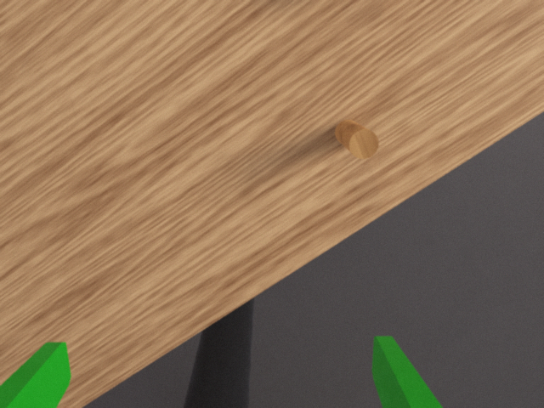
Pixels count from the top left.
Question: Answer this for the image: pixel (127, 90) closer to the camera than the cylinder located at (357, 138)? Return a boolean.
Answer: false

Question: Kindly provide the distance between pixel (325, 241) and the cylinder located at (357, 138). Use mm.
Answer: 112 mm

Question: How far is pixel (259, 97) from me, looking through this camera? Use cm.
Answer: 34.2 cm

